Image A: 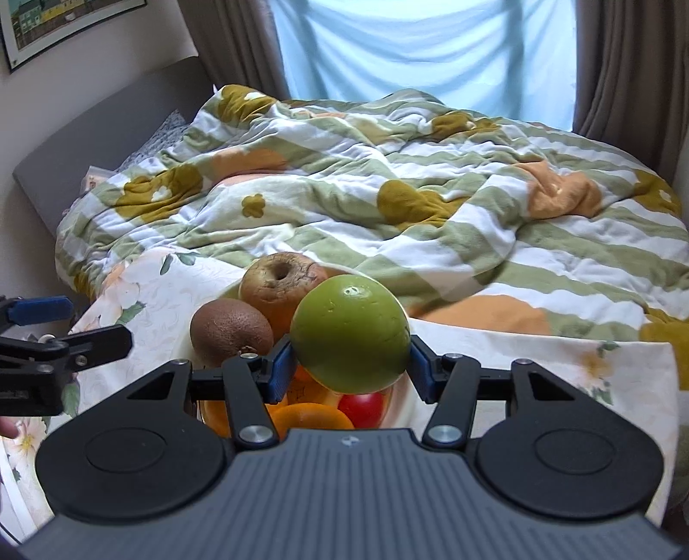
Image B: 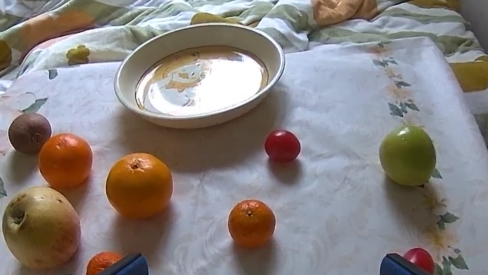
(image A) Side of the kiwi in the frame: left.
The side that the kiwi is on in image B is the left.
